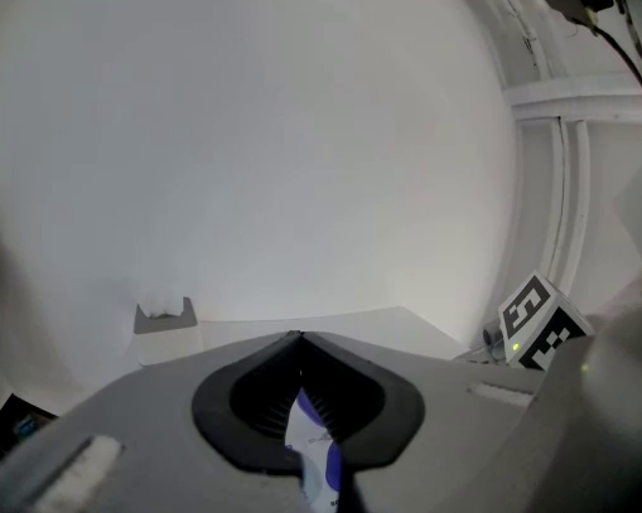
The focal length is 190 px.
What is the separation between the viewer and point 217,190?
32.6cm

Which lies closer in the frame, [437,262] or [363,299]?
[363,299]

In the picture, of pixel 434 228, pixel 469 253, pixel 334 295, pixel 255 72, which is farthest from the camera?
pixel 469 253

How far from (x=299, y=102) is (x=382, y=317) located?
61.7 cm

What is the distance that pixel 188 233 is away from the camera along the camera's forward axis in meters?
0.324

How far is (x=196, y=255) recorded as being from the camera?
1.120 feet

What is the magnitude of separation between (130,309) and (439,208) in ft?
3.091

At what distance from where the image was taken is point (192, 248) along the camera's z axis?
13.18 inches

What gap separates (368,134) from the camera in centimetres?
42.9

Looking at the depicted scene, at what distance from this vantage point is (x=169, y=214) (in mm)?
298

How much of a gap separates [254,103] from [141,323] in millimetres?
471

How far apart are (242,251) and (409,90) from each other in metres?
0.671

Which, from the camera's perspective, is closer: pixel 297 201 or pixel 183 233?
pixel 183 233

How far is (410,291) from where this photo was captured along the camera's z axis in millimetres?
653

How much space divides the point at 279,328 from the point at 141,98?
60.3cm

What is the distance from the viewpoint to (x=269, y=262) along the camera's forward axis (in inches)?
16.31

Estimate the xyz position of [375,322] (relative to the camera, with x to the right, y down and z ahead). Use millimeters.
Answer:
(160, 192, 547)

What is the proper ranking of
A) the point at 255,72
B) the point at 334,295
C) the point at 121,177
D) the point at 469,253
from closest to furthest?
1. the point at 121,177
2. the point at 255,72
3. the point at 334,295
4. the point at 469,253

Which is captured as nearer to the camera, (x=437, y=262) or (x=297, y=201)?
(x=297, y=201)

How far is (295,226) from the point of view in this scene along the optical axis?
16.40 inches

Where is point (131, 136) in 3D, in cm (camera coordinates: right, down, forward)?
(-35.9, -23.0, 21.8)

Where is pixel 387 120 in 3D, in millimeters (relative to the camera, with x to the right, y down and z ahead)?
(193, -365, 441)

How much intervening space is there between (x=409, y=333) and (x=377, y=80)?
2.340ft
